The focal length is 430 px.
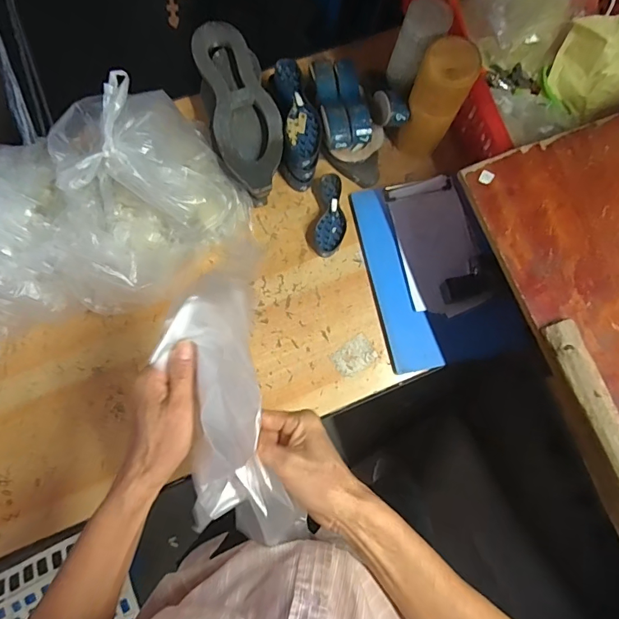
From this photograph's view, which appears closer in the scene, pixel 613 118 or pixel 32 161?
pixel 613 118

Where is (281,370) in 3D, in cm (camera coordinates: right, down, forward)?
(-4.5, 9.8, 69.2)

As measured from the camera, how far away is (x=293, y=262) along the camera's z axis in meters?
0.722

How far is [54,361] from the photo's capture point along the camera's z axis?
68.6 centimetres

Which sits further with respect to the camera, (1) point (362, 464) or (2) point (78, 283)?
(1) point (362, 464)

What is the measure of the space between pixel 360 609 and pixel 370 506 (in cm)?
7.5

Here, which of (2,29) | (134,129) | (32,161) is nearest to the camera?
(134,129)

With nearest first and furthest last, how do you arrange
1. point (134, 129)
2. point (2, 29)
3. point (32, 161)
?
point (134, 129), point (32, 161), point (2, 29)

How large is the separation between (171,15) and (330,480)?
140.6 centimetres

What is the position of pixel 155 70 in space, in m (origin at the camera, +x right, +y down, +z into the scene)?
(-0.554, -0.858, 1.548)

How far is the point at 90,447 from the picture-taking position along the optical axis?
2.168ft

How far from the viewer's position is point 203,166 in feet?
2.202

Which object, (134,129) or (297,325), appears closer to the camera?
(134,129)

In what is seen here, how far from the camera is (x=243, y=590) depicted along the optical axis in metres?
0.352

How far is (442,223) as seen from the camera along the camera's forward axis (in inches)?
28.42

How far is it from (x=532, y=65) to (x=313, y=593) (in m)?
0.850

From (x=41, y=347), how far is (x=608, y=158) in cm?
85.2

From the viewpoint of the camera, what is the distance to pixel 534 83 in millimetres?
751

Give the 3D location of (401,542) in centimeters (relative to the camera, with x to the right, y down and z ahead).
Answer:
(7.6, 19.3, 35.8)

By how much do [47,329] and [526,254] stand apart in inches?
27.59

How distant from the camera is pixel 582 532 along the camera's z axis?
4.178 feet

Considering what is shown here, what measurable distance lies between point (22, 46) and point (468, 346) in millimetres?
1469

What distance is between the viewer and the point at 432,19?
1.970ft
